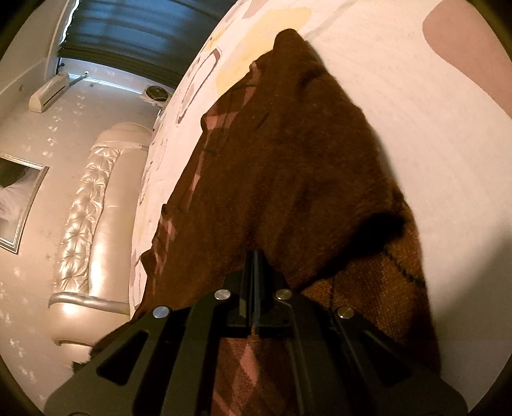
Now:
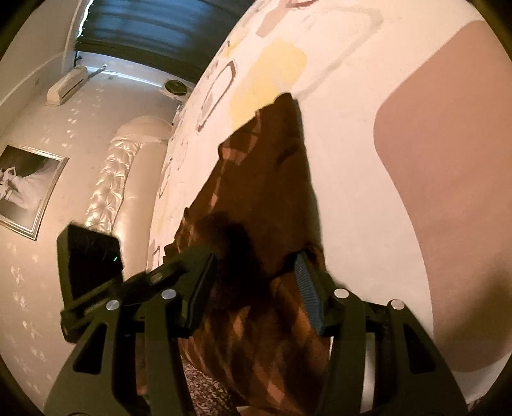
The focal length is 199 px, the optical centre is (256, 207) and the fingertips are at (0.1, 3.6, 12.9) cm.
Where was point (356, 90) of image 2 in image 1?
[386, 16]
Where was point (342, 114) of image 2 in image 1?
[376, 37]
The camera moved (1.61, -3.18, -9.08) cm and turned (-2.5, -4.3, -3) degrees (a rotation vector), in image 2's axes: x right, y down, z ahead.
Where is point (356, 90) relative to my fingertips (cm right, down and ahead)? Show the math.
Same point in image 1: (386, 16)
Lens distortion: too large to triangulate
Depth by eye ~ 14.4 cm
Right of the camera ~ 9.3 cm
Down from the camera ~ -10.9 cm
Offset = (right, down, depth) - fingertips = (9.3, -10.9, 14.4) - (0.1, 3.6, 12.9) = (9.2, -14.5, 1.5) cm
If I closed now, would that point be between the fingertips? no
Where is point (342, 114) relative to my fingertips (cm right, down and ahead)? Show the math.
Same point in image 1: (376, 37)
Lens distortion: too large to triangulate
Depth by eye ~ 15.5 cm
Right of the camera ~ 7.9 cm
Down from the camera ~ -8.5 cm
Offset = (right, down, depth) - fingertips = (7.9, -8.5, 15.5) - (0.1, 3.6, 12.9) = (7.8, -12.1, 2.6) cm
If I closed now, would that point be between the fingertips? no
